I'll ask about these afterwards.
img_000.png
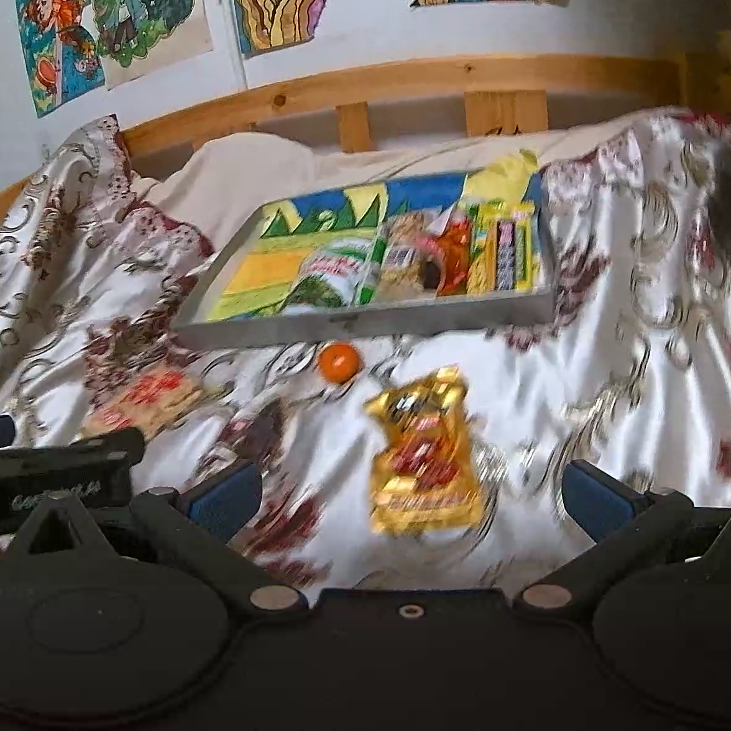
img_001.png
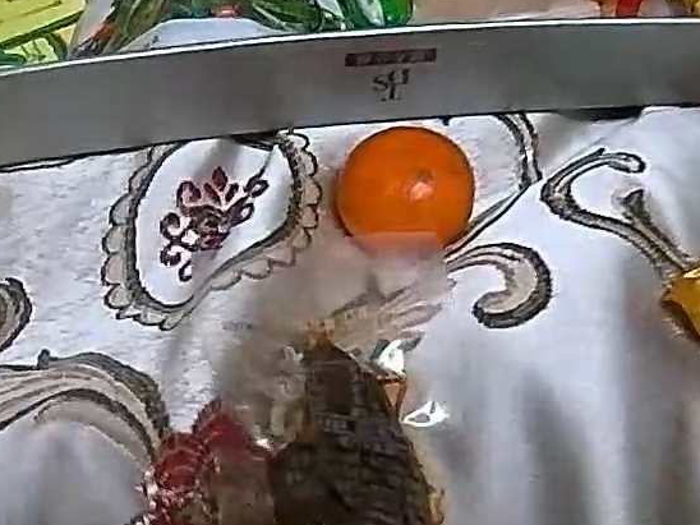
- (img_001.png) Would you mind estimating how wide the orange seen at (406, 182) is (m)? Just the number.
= 0.036
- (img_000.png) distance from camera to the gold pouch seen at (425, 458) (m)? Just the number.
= 0.264
